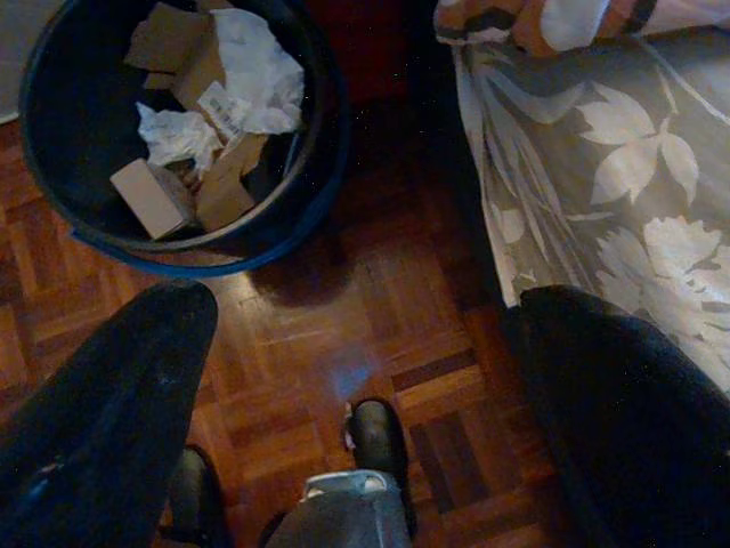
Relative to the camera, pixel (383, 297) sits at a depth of 0.67 meters.
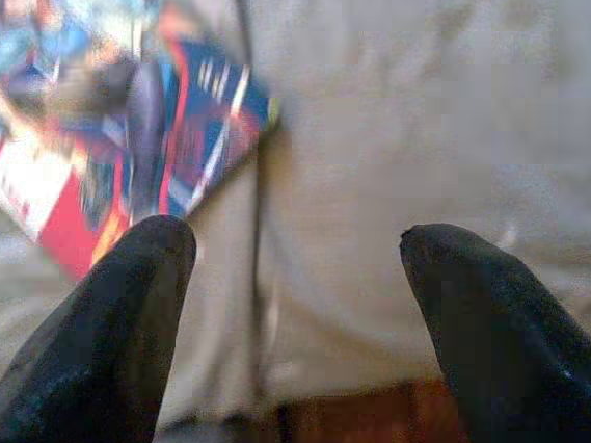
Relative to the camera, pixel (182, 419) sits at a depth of 0.26 meters.
